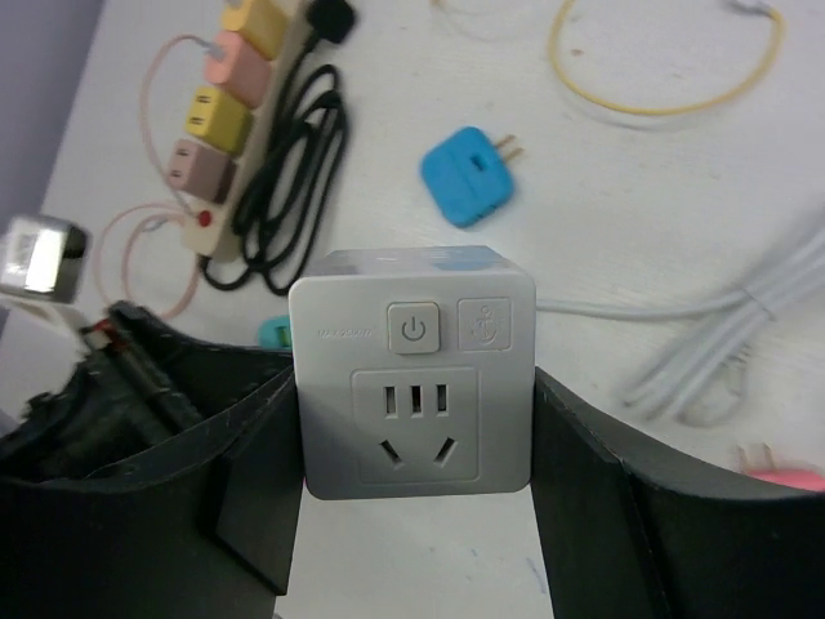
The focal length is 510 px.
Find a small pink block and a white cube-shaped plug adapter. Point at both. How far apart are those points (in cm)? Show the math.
Small pink block: pixel (241, 74), depth ≈ 40.6 cm
White cube-shaped plug adapter: pixel (414, 341), depth ≈ 11.8 cm
Gap across the image ≈ 24.8 cm
Depth gap = 40.6 − 11.8 = 28.8 cm
Straight-line distance = √(gap across the image² + depth gap²) = √(24.8² + 28.8²) = 38.0 cm
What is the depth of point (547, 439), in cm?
11.7
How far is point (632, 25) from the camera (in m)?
0.348
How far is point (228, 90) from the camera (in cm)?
40.7
